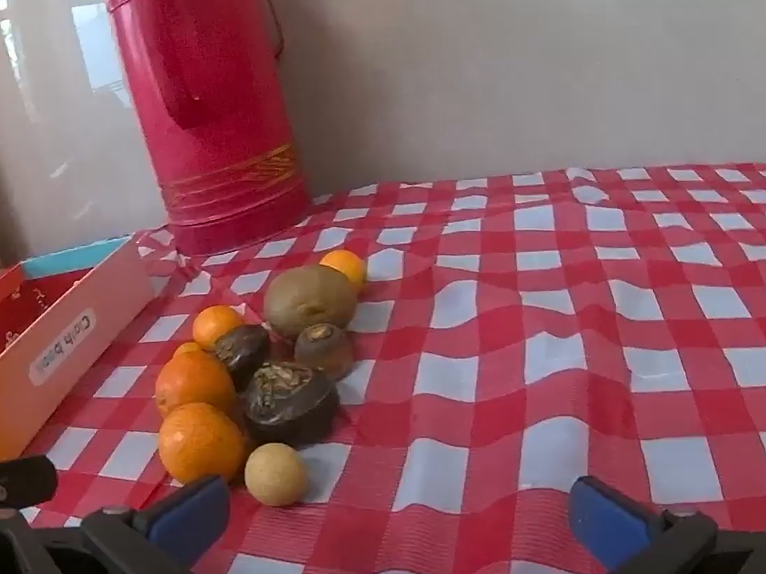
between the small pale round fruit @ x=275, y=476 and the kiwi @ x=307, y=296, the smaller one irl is the small pale round fruit.
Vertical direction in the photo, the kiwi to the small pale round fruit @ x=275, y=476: down.
